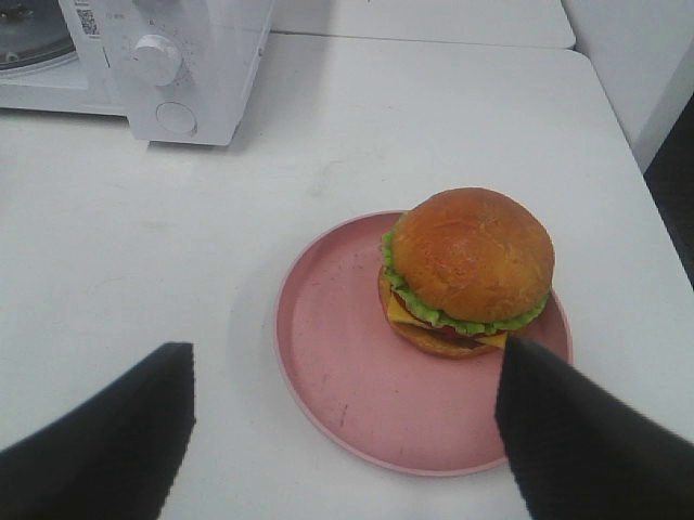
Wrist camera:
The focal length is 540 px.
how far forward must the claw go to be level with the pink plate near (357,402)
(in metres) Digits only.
0.200

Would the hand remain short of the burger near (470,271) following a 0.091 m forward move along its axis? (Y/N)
Y

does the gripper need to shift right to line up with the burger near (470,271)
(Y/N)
Y

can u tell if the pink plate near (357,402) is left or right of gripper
right

